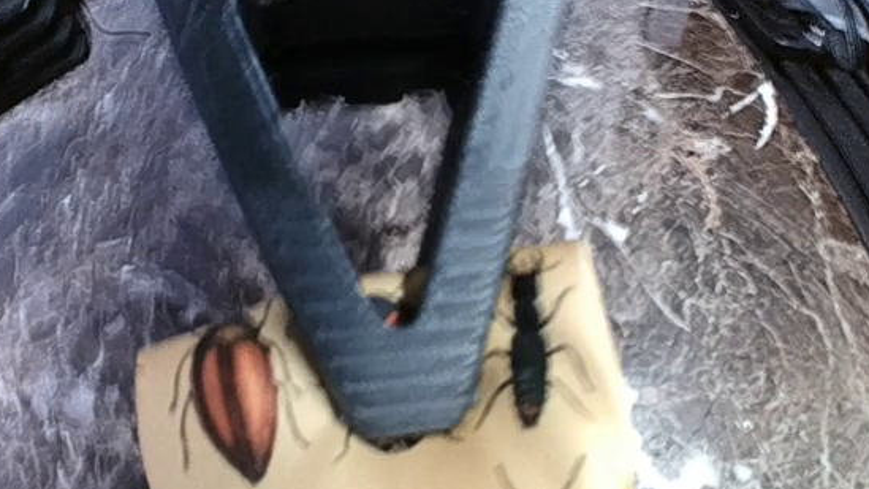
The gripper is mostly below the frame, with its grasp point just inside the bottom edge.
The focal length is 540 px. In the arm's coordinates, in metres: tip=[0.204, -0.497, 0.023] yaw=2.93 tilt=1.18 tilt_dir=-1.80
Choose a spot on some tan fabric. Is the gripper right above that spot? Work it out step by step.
Tan fabric: pixel (445, 473)
Where the gripper would land: (433, 486)
Offset right in the picture ≈ 0.000 m
Offset up in the picture ≈ -0.008 m, after correcting for the viewing angle (in raw pixels, the point is above the landing spot)
Picture right, in the arm's axes = (cos(yaw), sin(yaw)) = (cos(2.93), sin(2.93)) = (-0.978, 0.210)
Picture up, in the arm's axes = (-sin(yaw), cos(yaw)) = (-0.210, -0.978)
Move = offset right * picture right + offset up * picture up = 0.000 * (-0.978, 0.210) + (-0.008) * (-0.210, -0.978) = (0.002, 0.008) m
Target = tip + move = (0.204, -0.497) + (0.002, 0.008) = (0.206, -0.489) m
Length of the move = sqrt(0.002^2 + 0.008^2) = 0.008 m
Lined up (within 0.02 m)? 0.008 < 0.02, so yes
